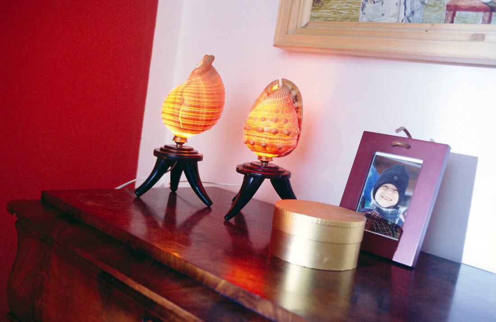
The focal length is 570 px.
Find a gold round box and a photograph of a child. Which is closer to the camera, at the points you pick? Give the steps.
Gold round box: at (316, 234), depth ~ 90.3 cm
Photograph of a child: at (388, 193), depth ~ 103.8 cm
Depths: 90.3 < 103.8
Closer to the camera: gold round box
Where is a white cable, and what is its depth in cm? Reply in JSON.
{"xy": [130, 182], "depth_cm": 146.0}
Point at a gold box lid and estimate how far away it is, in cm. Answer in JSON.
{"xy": [318, 222], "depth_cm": 89.9}
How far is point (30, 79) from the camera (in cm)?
132.1
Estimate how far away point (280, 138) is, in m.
1.092
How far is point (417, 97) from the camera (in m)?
1.148
